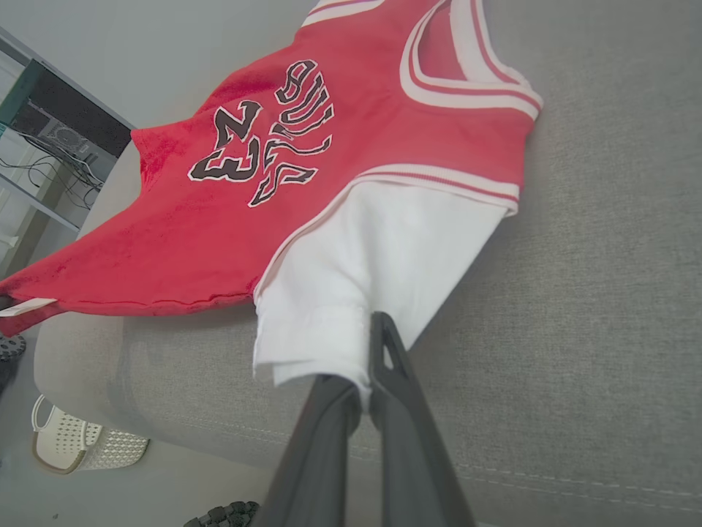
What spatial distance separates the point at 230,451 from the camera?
0.231 metres

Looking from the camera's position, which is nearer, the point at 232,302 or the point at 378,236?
the point at 378,236

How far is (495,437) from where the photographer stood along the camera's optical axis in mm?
151

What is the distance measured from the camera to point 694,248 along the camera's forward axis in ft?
0.458

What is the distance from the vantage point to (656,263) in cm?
14.5

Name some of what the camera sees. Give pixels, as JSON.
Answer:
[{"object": "white sleeve", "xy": [369, 270]}]

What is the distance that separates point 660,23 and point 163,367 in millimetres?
417

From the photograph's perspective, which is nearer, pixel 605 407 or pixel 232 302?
pixel 605 407

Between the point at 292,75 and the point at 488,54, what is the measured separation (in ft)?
0.566

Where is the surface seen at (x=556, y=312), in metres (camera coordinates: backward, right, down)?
(-0.160, 0.093, 0.022)

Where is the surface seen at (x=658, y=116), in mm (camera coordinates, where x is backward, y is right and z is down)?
(-168, 146, -70)

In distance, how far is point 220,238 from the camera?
0.284m

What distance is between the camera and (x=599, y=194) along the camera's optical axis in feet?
0.551

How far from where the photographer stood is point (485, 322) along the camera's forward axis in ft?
0.575

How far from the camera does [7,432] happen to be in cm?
123.9

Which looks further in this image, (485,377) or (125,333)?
(125,333)
